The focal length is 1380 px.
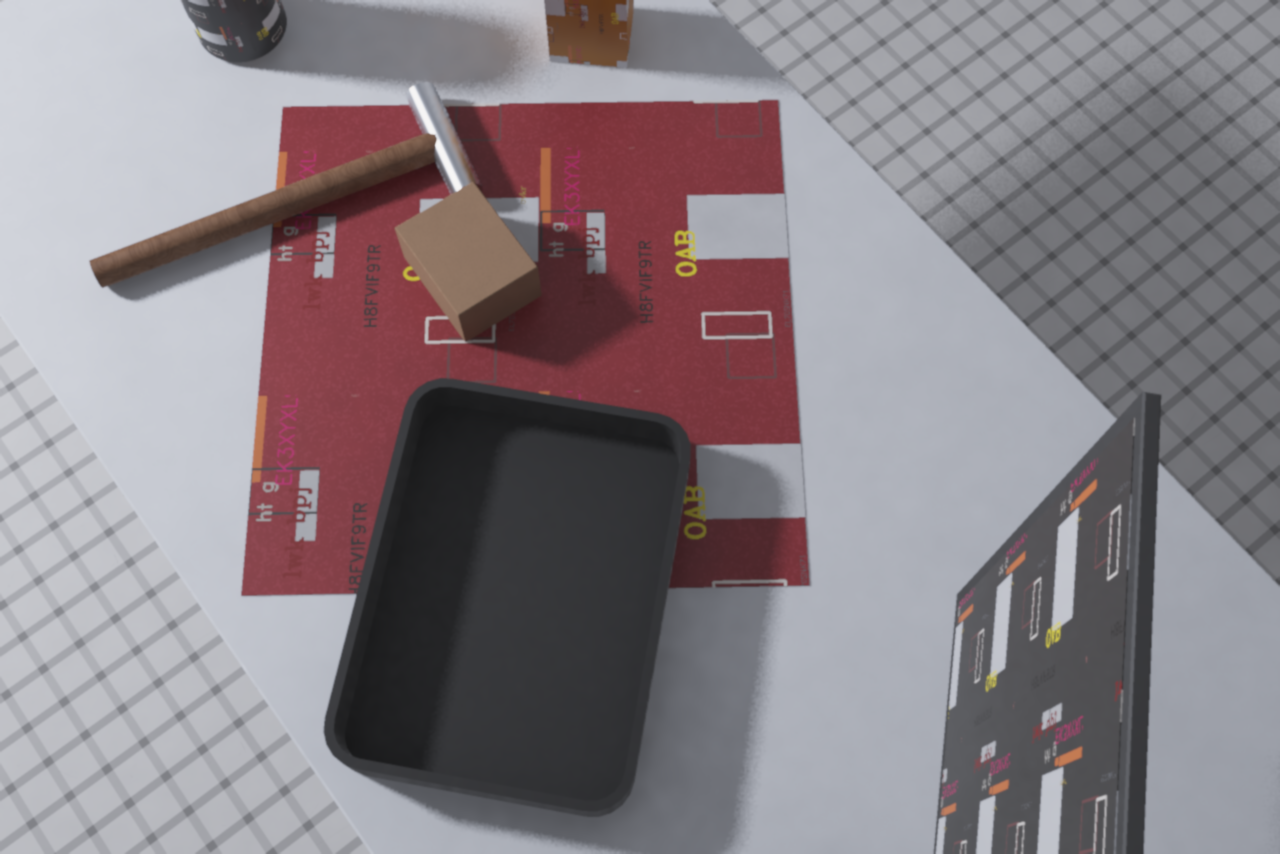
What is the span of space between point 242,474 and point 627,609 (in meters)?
0.32

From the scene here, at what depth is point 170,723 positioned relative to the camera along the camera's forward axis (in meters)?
1.64

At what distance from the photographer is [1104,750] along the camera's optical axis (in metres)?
0.56

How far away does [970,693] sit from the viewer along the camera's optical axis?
2.707 feet

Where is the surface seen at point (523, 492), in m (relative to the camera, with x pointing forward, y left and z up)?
(1.077, 0.091, -0.051)

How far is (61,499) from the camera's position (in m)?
1.74

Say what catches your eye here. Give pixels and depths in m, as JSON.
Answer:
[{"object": "box", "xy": [469, 261], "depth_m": 1.093}, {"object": "tray", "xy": [512, 598], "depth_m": 1.047}]

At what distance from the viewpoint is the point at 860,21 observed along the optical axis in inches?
78.98

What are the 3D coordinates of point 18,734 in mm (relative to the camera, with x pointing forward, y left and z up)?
(1638, 740, -366)

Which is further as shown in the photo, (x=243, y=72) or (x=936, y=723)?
(x=243, y=72)

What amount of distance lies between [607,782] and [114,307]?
1.840 ft

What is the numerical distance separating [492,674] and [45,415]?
3.357 feet

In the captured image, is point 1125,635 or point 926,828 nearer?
point 1125,635

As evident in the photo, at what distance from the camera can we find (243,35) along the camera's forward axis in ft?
3.88

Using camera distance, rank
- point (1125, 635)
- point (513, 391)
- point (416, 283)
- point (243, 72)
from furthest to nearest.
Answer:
point (243, 72), point (416, 283), point (513, 391), point (1125, 635)

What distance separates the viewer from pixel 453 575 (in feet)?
3.45

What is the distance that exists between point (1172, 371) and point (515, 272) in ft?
3.54

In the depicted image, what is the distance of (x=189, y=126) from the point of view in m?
1.20
